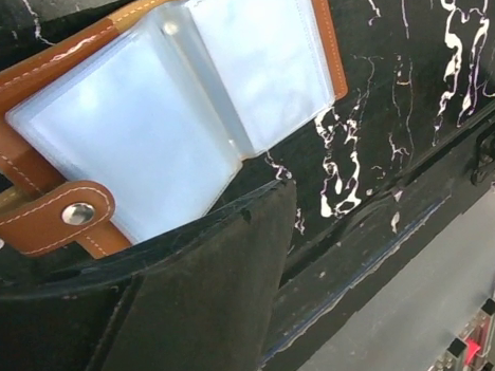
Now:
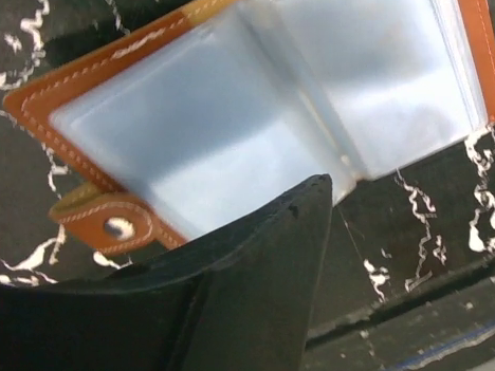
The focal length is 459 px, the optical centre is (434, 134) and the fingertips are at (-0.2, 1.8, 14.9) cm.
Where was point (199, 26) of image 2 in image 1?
[127, 31]
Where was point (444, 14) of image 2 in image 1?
[306, 17]
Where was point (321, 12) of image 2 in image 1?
[222, 18]
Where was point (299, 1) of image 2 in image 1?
[205, 10]
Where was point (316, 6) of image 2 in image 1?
[218, 14]
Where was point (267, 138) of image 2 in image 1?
[180, 127]
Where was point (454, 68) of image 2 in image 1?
[313, 58]
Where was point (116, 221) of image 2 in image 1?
[77, 207]
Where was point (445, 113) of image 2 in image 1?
[308, 96]
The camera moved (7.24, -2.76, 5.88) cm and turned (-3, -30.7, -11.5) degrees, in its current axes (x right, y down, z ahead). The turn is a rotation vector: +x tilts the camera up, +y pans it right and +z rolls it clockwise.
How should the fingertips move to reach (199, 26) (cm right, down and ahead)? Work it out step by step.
Same point in image 1: (127, 31)
Lens distortion: small
With the camera's turn undone = (127, 31) rotated by (3, 30.7, 11.5) degrees = (430, -4)
Parallax in x = 430 - 199 = 231 px
Pixels from centre = 430 - 434 = -4 px
Depth = (focal length × move right - pixels from centre × move ahead) / parallax = (459 × 7.24 - (-4) × 5.88) / 231 = (3323.16 - (-23.52)) / 231 = 3346.68 / 231 = 14.5 cm
Right of the camera = (x - centre x) × depth / focal length = (199 - 434) × 14.5 / 459 = -7.4 cm
Down from the camera = (y - centre y) × depth / focal length = (26 - 134) × 14.5 / 459 = -3.4 cm
From the fingertips = (right, down, depth) - fingertips = (-7.4, -3.4, 14.5) - (-0.2, 1.8, 14.9) = (-7.2, -5.2, -0.4) cm
Between the fingers? no
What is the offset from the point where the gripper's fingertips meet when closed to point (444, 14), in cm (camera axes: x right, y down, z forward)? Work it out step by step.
Same point in image 1: (306, 17)
Lens distortion: small
With the camera's turn undone = (306, 17) rotated by (3, 30.7, 11.5) degrees = (586, -9)
Parallax in x = 586 - 444 = 142 px
Pixels from centre = 586 - 434 = 152 px
Depth = (focal length × move right - pixels from centre × move ahead) / parallax = (459 × 7.24 - 152 × 5.88) / 142 = (3323.16 - 893.76) / 142 = 2429.4 / 142 = 17.1 cm
Right of the camera = (x - centre x) × depth / focal length = (444 - 434) × 17.1 / 459 = 0.4 cm
Down from the camera = (y - centre y) × depth / focal length = (14 - 134) × 17.1 / 459 = -4.5 cm
From the fingertips = (right, down, depth) - fingertips = (0.4, -4.5, 17.1) - (-0.2, 1.8, 14.9) = (0.6, -6.3, 2.2) cm
Between the fingers? no
